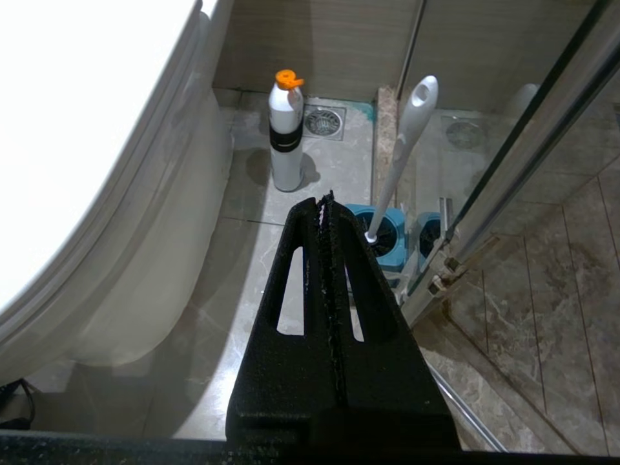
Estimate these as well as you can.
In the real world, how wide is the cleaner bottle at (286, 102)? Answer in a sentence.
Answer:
The breadth of the cleaner bottle at (286, 102) is about 5.6 centimetres.
